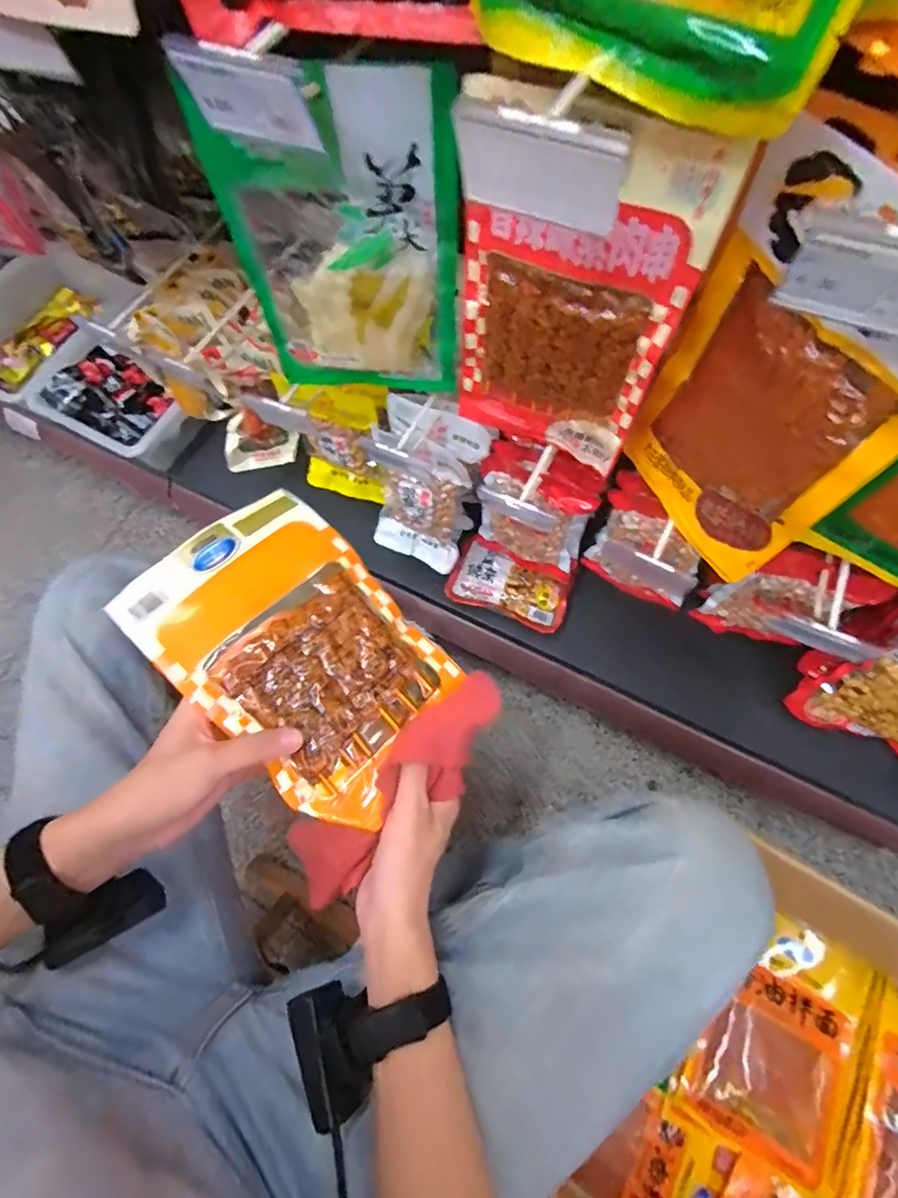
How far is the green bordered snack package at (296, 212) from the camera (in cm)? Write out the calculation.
Edge pixels: (311, 61), (311, 383)
Actual size ≈ 26.2 cm
Size in pixels = 383 − 61 = 322 px
Focal length ≈ 530 px
Depth = focal length × actual size ÷ size in pixels = 530 × 26.2 ÷ 322 = 43.1 cm
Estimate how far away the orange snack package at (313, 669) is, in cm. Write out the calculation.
Edge pixels: (140, 573), (382, 823)
Actual size ≈ 26.7 cm
Size in pixels = √((382 − 140)² + (823 − 573)²) = 348 px
Depth = focal length × actual size ÷ size in pixels = 530 × 26.7 ÷ 348 = 40.7 cm
